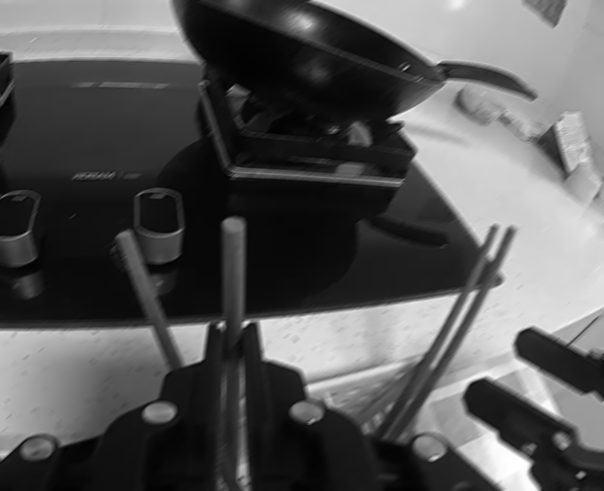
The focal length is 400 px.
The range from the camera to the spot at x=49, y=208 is 27 centimetres.
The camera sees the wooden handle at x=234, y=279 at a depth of 12 centimetres.
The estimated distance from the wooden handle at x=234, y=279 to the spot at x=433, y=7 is 82 centimetres.
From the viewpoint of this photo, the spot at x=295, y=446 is 8 centimetres away.
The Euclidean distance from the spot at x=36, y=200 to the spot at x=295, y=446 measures 24 centimetres.
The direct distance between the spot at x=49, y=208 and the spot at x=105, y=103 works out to 19 centimetres.
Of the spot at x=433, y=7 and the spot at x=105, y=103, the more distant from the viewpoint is the spot at x=433, y=7.
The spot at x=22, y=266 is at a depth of 22 centimetres.
